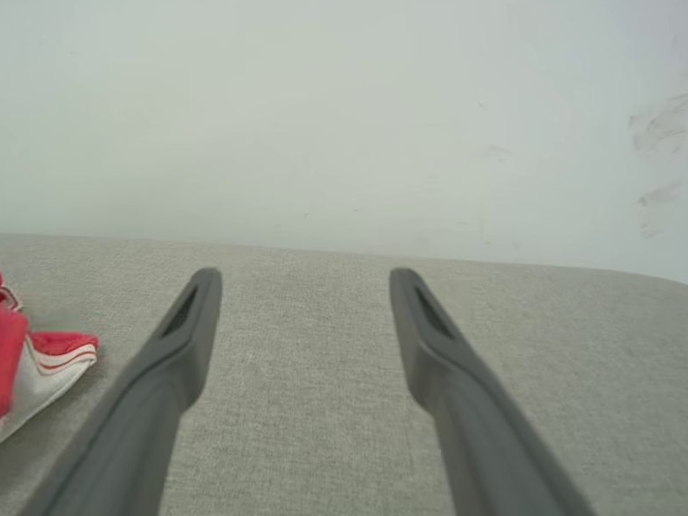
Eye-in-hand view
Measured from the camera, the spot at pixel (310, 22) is 47.6 cm away.
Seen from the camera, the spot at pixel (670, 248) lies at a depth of 59.2 cm.
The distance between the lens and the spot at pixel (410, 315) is 9.1 cm.
